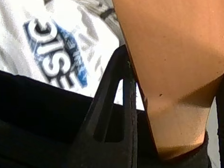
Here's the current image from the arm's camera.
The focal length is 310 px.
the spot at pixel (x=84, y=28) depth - 596 mm
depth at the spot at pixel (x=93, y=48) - 593 mm
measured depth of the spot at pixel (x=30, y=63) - 528 mm
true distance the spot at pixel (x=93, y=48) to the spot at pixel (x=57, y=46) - 67 mm
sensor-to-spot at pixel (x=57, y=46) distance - 563 mm
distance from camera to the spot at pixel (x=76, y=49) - 580 mm
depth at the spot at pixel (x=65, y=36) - 571 mm
